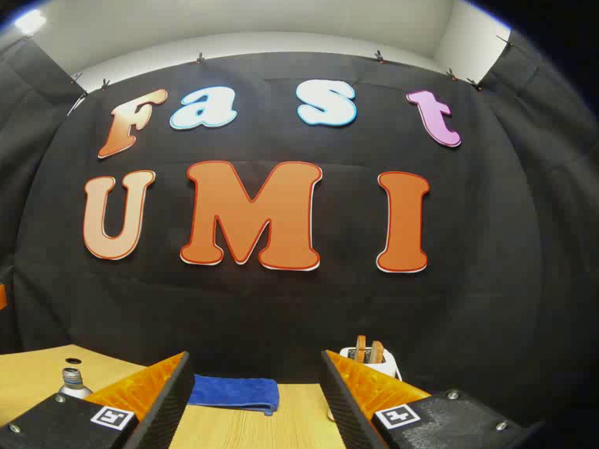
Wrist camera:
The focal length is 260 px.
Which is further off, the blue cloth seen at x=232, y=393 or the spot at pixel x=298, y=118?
The spot at pixel x=298, y=118
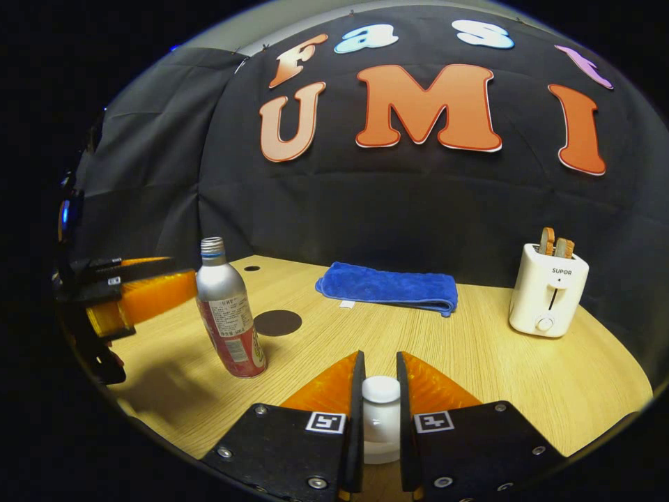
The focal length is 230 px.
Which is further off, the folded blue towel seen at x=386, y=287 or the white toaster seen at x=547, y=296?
The folded blue towel
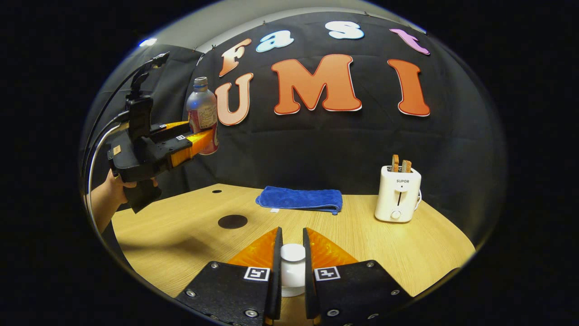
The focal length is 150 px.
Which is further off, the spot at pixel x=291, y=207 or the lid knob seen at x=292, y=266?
The spot at pixel x=291, y=207
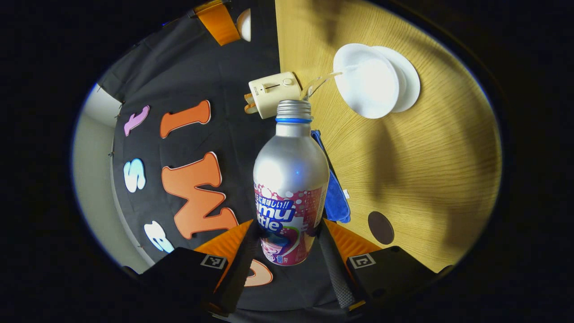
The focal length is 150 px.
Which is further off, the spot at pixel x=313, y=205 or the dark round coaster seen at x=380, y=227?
The dark round coaster seen at x=380, y=227
